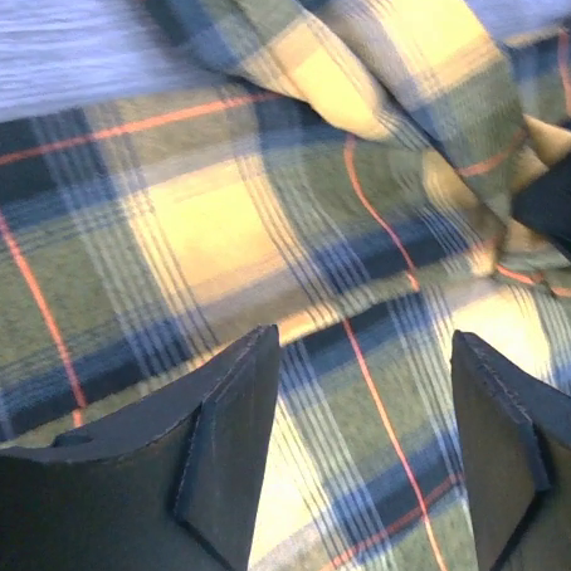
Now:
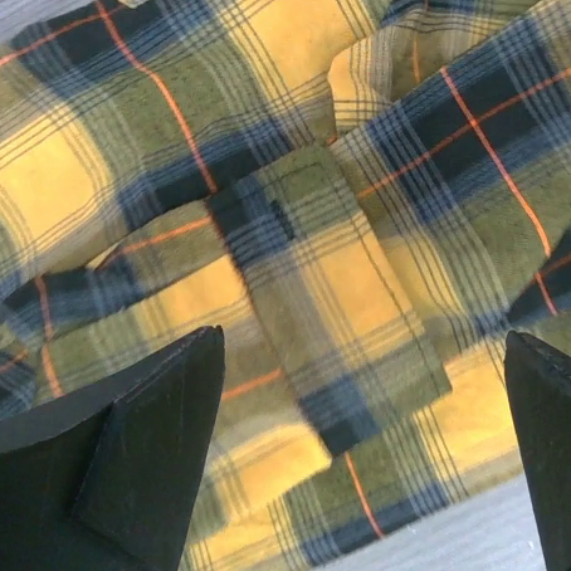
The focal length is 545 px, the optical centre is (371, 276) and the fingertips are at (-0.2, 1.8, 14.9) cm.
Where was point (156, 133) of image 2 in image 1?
[342, 205]
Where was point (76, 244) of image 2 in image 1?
[256, 299]
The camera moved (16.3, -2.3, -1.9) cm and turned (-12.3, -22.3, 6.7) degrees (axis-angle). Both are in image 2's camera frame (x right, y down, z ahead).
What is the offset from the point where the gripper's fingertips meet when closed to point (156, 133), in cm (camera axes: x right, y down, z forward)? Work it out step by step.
Match in image 1: (342, 205)
Lens distortion: small
Corrected for the turn = (342, 205) rotated by (12.3, 22.3, -6.7) degrees = (549, 63)
Shift in x = 549 − 156 = 393 px
Pixels from centre = 549 − 371 = 178 px
Depth = (focal length × move right − pixels from centre × move ahead) / shift = (545 × 16.3 − 178 × (-1.9)) / 393 = (8883.5 − (-338.2)) / 393 = 9221.7 / 393 = 23.5 cm
Right of the camera = (x − centre x) × depth / focal length = (156 − 371) × 23.5 / 545 = -9.3 cm
Down from the camera = (y − centre y) × depth / focal length = (133 − 276) × 23.5 / 545 = -6.2 cm
Offset = (right, down, depth) − fingertips = (-9.3, -6.2, 23.5) − (-0.2, 1.8, 14.9) = (-9.1, -8.0, 8.6) cm
Between the fingers? no
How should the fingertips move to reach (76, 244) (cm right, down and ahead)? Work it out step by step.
Match in image 1: (256, 299)
Lens distortion: small
Corrected for the turn = (256, 299) rotated by (12.3, 22.3, -6.7) degrees = (468, 181)
Shift in x = 468 − 76 = 392 px
Pixels from centre = 468 − 371 = 97 px
Depth = (focal length × move right − pixels from centre × move ahead) / shift = (545 × 16.3 − 97 × (-1.9)) / 392 = (8883.5 − (-184.3)) / 392 = 9067.8 / 392 = 23.1 cm
Right of the camera = (x − centre x) × depth / focal length = (76 − 371) × 23.1 / 545 = -12.5 cm
Down from the camera = (y − centre y) × depth / focal length = (244 − 276) × 23.1 / 545 = -1.4 cm
Offset = (right, down, depth) − fingertips = (-12.5, -1.4, 23.1) − (-0.2, 1.8, 14.9) = (-12.3, -3.2, 8.2) cm
Between the fingers? no
